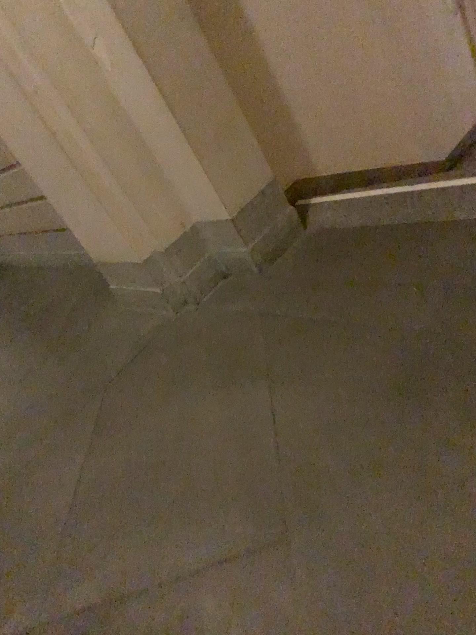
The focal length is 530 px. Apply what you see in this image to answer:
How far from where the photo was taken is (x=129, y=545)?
1.62 metres

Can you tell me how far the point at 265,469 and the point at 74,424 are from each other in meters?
1.15

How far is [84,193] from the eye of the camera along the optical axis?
2551 millimetres

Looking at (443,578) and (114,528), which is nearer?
(443,578)

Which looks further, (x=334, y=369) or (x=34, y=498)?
(x=34, y=498)

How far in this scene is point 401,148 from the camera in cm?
391

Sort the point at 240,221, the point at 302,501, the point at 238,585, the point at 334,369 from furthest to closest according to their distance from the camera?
1. the point at 240,221
2. the point at 334,369
3. the point at 302,501
4. the point at 238,585

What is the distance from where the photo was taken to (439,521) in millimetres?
1214

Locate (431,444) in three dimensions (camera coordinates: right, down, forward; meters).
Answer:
(0.51, 0.35, 1.38)

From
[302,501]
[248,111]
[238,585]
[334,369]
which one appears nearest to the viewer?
[238,585]

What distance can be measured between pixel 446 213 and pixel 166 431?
1522 mm

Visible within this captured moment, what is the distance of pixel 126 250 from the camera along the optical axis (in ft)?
8.76

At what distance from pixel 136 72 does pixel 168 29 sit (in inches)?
8.6

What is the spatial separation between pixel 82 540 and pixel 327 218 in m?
1.90

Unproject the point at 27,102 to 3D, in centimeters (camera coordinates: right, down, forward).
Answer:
(-91, -91, 230)

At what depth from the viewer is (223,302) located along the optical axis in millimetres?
2613

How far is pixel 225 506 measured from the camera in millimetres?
1560

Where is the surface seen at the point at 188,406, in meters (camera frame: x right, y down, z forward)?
(-0.19, 0.37, 2.05)

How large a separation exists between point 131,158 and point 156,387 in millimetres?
1076

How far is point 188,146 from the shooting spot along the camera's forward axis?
2361mm

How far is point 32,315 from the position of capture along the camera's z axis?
408 centimetres

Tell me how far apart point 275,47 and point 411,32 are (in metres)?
1.45

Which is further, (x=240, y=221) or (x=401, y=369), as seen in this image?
(x=240, y=221)
